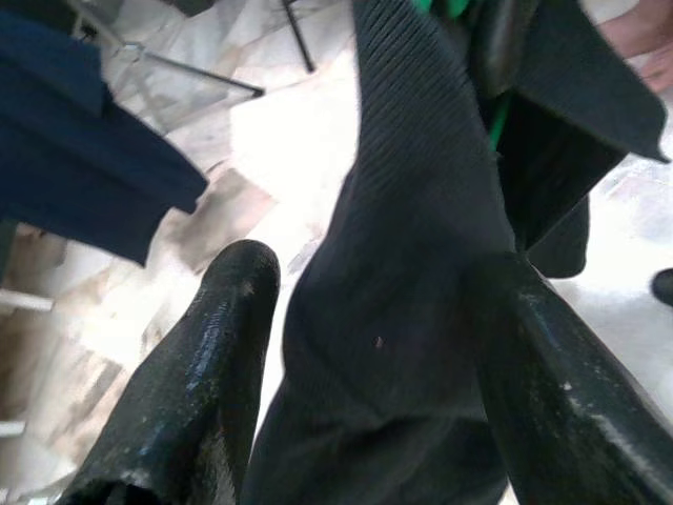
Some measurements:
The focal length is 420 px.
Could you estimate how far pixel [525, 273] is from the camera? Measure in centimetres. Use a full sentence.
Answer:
Pixel [525, 273] is at a depth of 8.2 centimetres.
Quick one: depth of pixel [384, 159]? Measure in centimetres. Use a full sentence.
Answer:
Looking through the camera, pixel [384, 159] is about 8.0 centimetres away.
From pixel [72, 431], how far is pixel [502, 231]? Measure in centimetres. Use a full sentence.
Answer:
As the crow flies, pixel [72, 431] to pixel [502, 231] is 137.8 centimetres.
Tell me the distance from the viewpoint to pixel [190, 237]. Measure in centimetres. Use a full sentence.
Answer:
In this image, the depth of pixel [190, 237] is roughly 116.2 centimetres.
